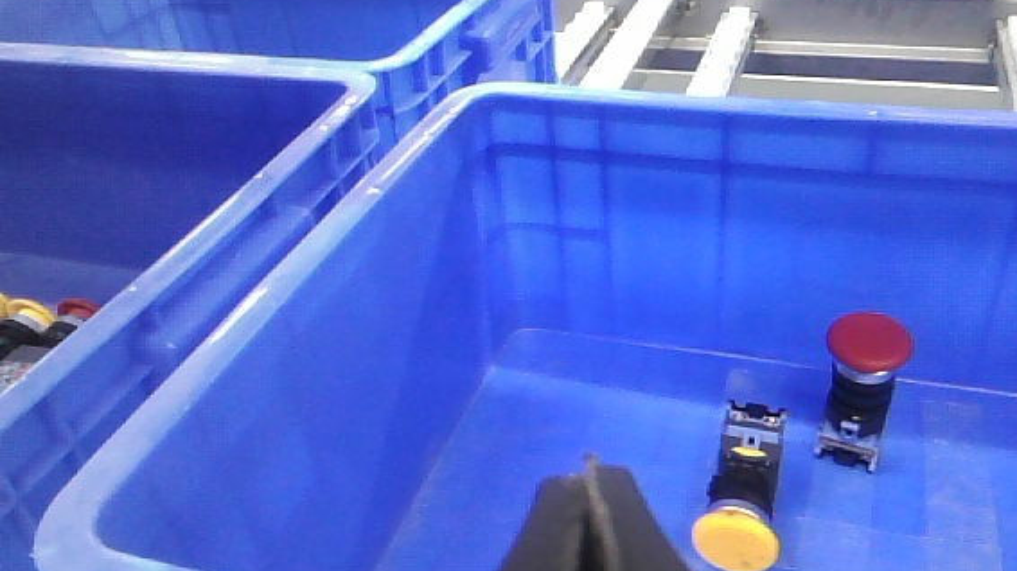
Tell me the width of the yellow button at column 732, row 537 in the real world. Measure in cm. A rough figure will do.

4

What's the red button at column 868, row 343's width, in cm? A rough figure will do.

4

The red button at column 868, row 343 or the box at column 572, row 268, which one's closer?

red button

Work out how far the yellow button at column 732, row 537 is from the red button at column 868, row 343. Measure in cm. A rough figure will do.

11

